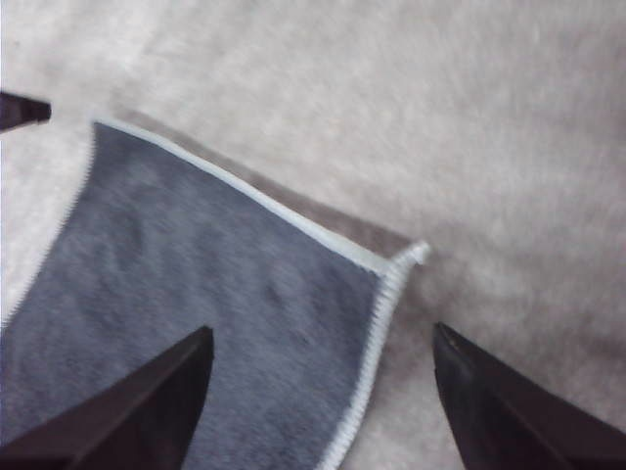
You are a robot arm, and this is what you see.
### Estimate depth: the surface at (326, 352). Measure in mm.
approximately 166 millimetres

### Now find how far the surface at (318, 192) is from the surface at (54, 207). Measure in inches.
approximately 9.0 inches

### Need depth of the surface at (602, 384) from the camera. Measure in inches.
approximately 4.7 inches

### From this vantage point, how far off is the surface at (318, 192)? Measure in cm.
approximately 19.1 centimetres

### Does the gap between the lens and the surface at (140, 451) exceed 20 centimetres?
no

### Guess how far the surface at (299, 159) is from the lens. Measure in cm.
approximately 20.3 centimetres

